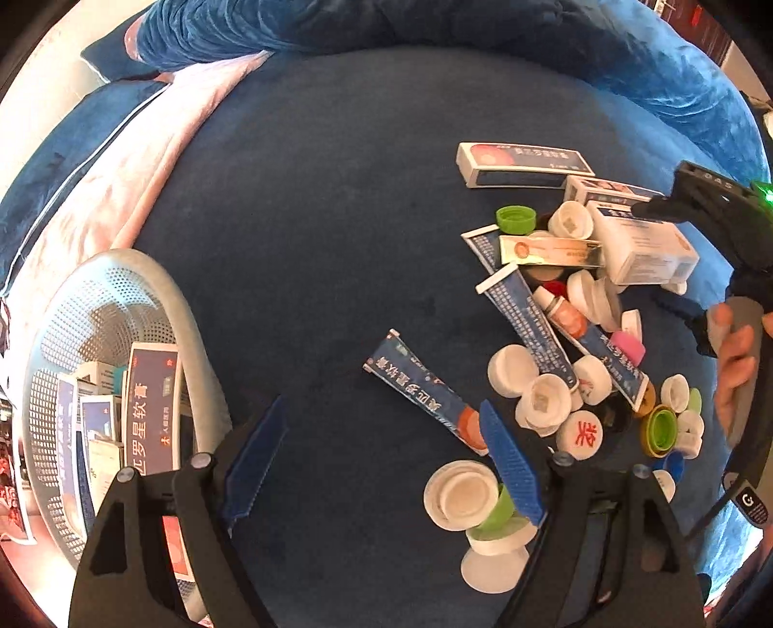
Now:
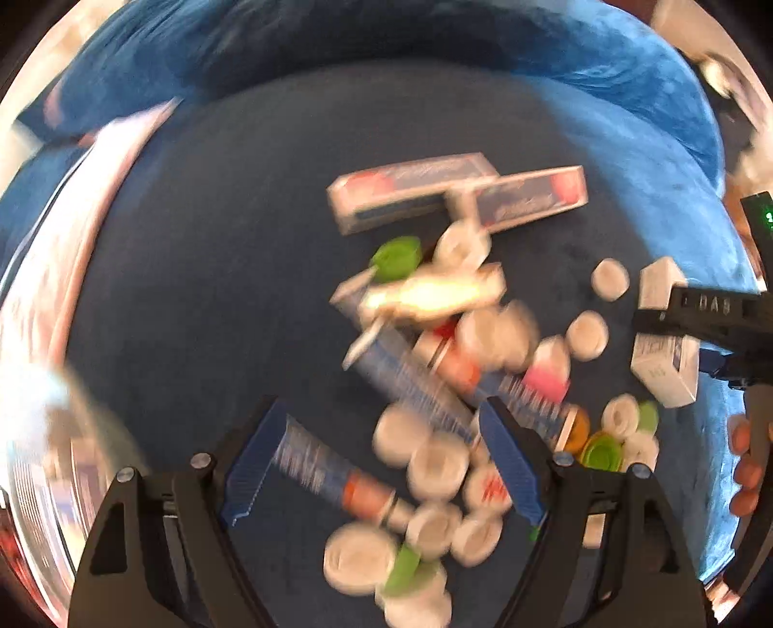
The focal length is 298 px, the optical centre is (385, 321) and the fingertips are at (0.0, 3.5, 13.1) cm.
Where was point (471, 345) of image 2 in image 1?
[578, 301]
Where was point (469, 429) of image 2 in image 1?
[572, 376]
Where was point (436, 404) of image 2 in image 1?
[547, 347]
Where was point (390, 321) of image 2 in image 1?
[518, 268]
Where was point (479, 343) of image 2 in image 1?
[583, 301]
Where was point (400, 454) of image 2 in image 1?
[513, 386]
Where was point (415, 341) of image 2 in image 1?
[534, 289]
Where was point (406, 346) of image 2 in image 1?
[529, 291]
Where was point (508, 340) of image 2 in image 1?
[602, 305]
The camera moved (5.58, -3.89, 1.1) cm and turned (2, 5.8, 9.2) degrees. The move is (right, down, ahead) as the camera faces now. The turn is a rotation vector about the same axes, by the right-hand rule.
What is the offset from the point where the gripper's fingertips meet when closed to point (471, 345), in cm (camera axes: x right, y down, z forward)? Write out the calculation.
Same point in image 1: (578, 301)
Lens distortion: too large to triangulate
Depth ≈ 16.5 cm
Right of the camera ≈ 4.9 cm
Down from the camera ≈ 1.4 cm
Offset = (right, down, depth) − fingertips = (4.9, 1.4, 16.5) − (0.0, 3.5, 13.1) = (4.9, -2.1, 3.4) cm
Would closing now pinch that exact spot? no
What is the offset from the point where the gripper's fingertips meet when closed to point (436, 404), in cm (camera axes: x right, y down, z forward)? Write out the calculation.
Same point in image 1: (547, 347)
Lens distortion: too large to triangulate
Depth ≈ 15.6 cm
Right of the camera ≈ 2.7 cm
Down from the camera ≈ 4.5 cm
Offset = (right, down, depth) − fingertips = (2.7, 4.5, 15.6) − (0.0, 3.5, 13.1) = (2.7, 1.0, 2.5) cm
Would closing now pinch that exact spot? no
